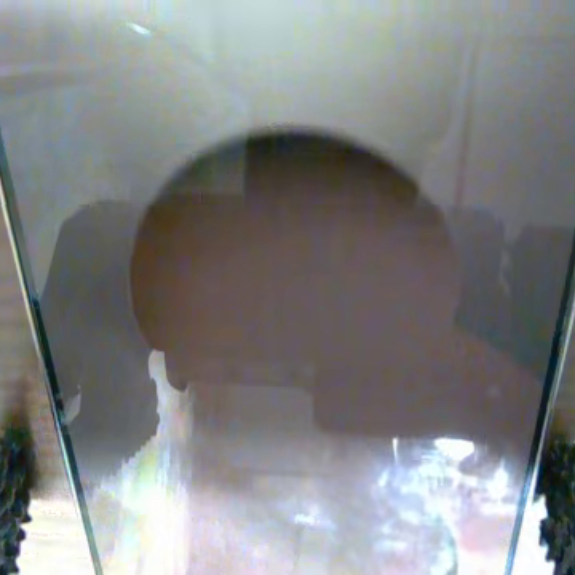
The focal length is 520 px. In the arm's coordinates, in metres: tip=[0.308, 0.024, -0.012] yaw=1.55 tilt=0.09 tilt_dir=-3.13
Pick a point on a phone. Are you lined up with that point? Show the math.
Phone: pixel (299, 173)
Where the gripper would land: (292, 471)
Error right in the image ≈ 0.001 m
Error up in the image ≈ 0.055 m
Image right, in the arm's axes = (cos(yaw), sin(yaw)) = (cos(1.55), sin(1.55)) = (0.021, 1.000)
Image up, in the arm's axes = (-sin(yaw), cos(yaw)) = (-1.000, 0.021)
Move = error right · image right + error up · image up = 0.001 · (0.021, 1.000) + 0.055 · (-1.000, 0.021) = (-0.055, 0.002) m
Goal = tip + move = (0.308, 0.024) + (-0.055, 0.002) = (0.253, 0.026) m
Distance to move = √((-0.055)² + 0.002²) = 0.055 m
Lined up (within 0.02 m)? 0.055 ≥ 0.02, so no
